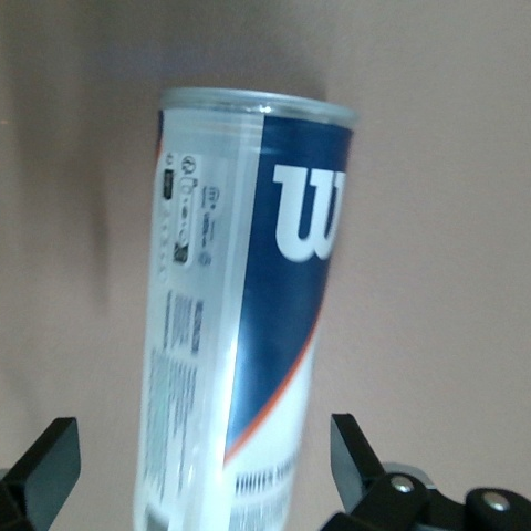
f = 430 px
the can @ (231, 332) offset above or below gripper aim (wrist camera):
0.038 m up
the can @ (231, 332) depth estimate:
0.153 m
TCP lateral offset to the can @ (231, 332):
0.010 m right
